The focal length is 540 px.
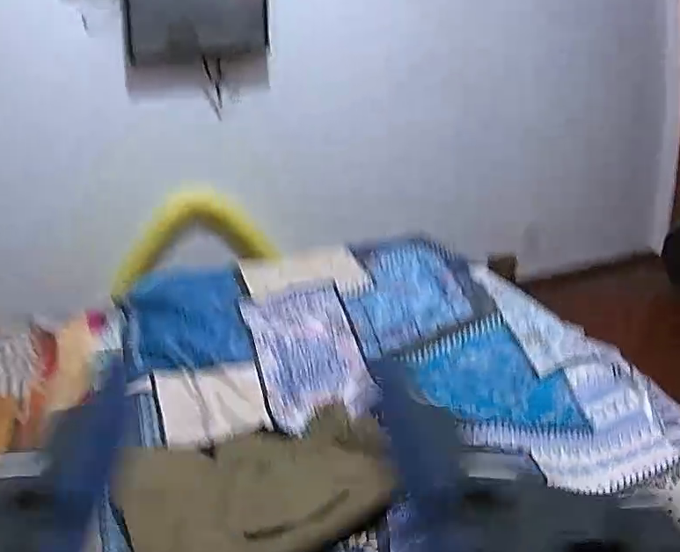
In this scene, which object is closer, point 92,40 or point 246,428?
point 246,428

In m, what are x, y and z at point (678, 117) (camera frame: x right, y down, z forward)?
(1.619, -0.679, 2.095)

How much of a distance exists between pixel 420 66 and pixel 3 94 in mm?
1306

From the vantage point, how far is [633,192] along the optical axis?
226.4 cm

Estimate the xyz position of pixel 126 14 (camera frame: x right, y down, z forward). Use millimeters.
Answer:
(-565, -710, 1260)

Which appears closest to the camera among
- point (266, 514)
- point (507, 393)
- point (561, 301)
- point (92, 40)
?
point (266, 514)

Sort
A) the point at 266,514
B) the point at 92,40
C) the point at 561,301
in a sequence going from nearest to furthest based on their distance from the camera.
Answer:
the point at 266,514 → the point at 92,40 → the point at 561,301

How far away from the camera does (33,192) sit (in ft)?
4.632

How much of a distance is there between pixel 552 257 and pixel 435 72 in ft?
3.232

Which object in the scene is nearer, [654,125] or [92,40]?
[92,40]

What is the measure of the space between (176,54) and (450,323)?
40.79 inches

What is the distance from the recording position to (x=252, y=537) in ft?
1.647

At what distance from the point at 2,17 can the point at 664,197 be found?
9.211 feet

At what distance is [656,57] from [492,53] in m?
1.003

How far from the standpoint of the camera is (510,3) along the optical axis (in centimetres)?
169.1

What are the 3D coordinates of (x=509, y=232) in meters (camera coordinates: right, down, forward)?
(0.673, -0.160, 2.060)

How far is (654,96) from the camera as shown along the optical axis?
210.6 cm

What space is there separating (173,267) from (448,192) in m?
0.979

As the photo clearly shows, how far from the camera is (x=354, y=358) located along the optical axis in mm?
858

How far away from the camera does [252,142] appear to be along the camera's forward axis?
5.203 ft

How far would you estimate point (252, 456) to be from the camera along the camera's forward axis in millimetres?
607

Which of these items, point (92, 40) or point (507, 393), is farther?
point (92, 40)

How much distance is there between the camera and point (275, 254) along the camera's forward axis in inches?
68.86
